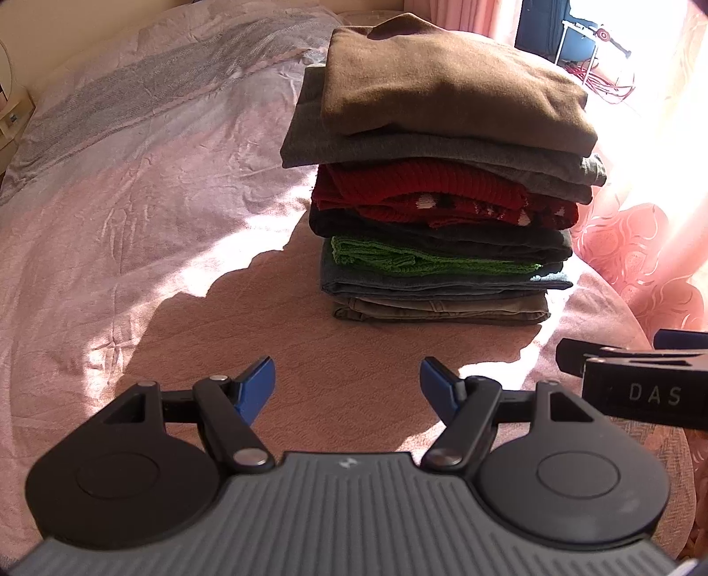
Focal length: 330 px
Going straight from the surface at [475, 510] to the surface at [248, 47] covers one thousand one hundred forty-seven millimetres.
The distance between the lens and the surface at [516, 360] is three hundred sixty millimetres.
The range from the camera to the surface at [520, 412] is eighty-four millimetres.
